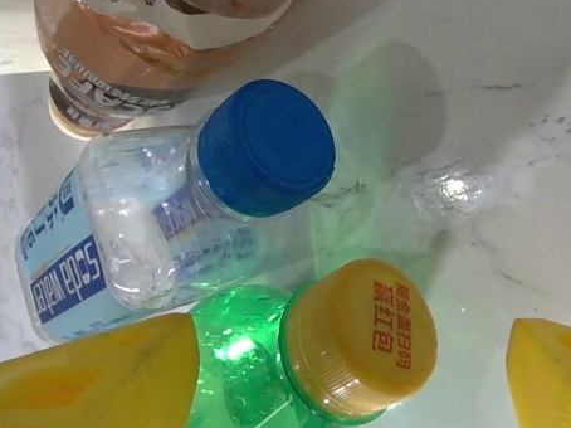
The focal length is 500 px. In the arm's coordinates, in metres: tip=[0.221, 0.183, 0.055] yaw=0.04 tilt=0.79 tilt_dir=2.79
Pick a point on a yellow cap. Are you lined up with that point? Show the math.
Yellow cap: pixel (360, 335)
Spot straight below the gripper: (365, 335)
Offset right in the picture ≈ -0.001 m
Offset up in the picture ≈ 0.000 m
Picture right, in the arm's axes = (cos(yaw), sin(yaw)) = (cos(0.04), sin(0.04)) = (0.999, 0.040)
Picture up, in the arm's axes = (-sin(yaw), cos(yaw)) = (-0.040, 0.999)
Move = offset right · picture right + offset up · picture up = -0.001 · (0.999, 0.040) + 0.000 · (-0.040, 0.999) = (-0.001, 0.000) m
New position = tip + move = (0.221, 0.183) + (-0.001, 0.000) = (0.220, 0.183) m
Length of the move = √((-0.001)² + 0.000²) = 0.001 m
Lined up (within 0.02 m)? 0.001 < 0.02, so yes
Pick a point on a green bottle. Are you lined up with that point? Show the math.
Green bottle: pixel (298, 368)
Spot straight below the gripper: (365, 335)
Offset right in the picture ≈ -0.011 m
Offset up in the picture ≈ -0.008 m
Picture right, in the arm's axes = (cos(yaw), sin(yaw)) = (cos(0.04), sin(0.04)) = (0.999, 0.040)
Picture up, in the arm's axes = (-sin(yaw), cos(yaw)) = (-0.040, 0.999)
Move = offset right · picture right + offset up · picture up = -0.011 · (0.999, 0.040) + (-0.008) · (-0.040, 0.999) = (-0.011, -0.008) m
New position = tip + move = (0.221, 0.183) + (-0.011, -0.008) = (0.210, 0.175) m
Length of the move = √((-0.011)² + (-0.008)²) = 0.014 m
Lined up (within 0.02 m)? 0.014 < 0.02, so yes
